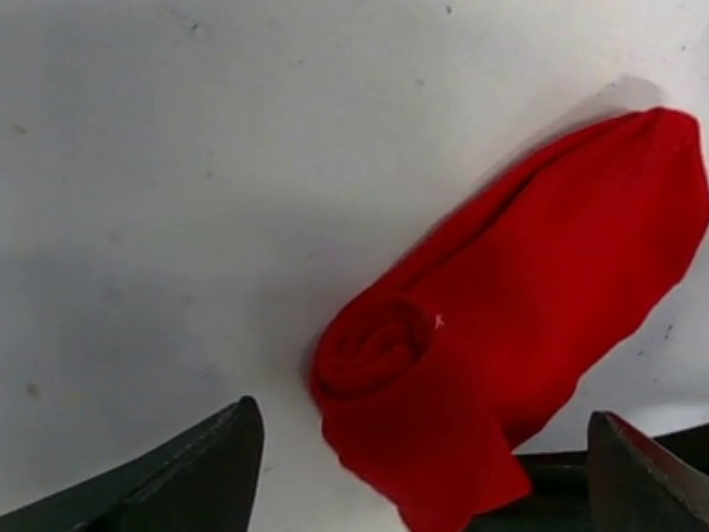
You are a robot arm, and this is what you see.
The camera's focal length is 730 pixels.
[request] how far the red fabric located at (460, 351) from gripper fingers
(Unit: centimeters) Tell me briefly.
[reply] The red fabric is 4 cm away.
